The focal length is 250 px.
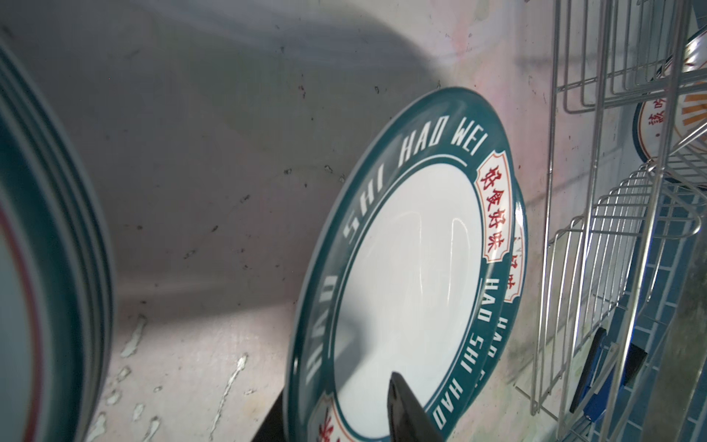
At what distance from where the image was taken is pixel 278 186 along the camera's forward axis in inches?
4.50

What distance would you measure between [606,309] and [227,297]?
64.3 centimetres

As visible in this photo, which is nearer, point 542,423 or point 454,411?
point 454,411

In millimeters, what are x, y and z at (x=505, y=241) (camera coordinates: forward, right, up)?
(173, 113, 0)

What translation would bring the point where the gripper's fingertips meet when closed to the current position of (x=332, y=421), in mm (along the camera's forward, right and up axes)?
(18, -4, -25)

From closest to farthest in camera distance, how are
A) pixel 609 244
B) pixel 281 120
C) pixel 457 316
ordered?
pixel 281 120
pixel 457 316
pixel 609 244

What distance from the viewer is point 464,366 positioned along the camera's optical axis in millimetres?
182

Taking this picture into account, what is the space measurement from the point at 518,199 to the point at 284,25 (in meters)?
0.17

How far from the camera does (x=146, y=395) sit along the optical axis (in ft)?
0.34

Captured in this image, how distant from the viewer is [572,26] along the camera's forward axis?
0.21 meters

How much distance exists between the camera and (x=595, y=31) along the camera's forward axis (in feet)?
0.76

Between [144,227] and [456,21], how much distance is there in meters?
0.19

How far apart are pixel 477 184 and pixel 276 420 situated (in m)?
0.14

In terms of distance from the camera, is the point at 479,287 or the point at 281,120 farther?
the point at 479,287

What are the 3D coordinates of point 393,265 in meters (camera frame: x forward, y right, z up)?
(0.132, 0.026, -0.012)

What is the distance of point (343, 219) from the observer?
69mm

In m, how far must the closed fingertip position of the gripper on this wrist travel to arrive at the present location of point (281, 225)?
0.07

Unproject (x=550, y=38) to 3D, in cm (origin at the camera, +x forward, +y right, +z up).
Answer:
(20.0, 16.6, 15.2)

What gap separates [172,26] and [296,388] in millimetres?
118

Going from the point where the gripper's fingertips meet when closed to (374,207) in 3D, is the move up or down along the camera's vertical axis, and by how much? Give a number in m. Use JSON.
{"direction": "up", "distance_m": 0.061}

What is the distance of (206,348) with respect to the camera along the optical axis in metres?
0.11

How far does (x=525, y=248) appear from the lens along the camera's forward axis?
0.18 metres

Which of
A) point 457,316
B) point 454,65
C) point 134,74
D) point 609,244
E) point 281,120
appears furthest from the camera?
point 609,244

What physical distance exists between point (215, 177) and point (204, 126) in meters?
0.02

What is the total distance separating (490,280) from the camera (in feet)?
0.59

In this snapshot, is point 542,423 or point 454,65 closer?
point 454,65

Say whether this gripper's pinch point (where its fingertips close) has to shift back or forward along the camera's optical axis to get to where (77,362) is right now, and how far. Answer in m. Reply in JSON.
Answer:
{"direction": "back", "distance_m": 0.040}
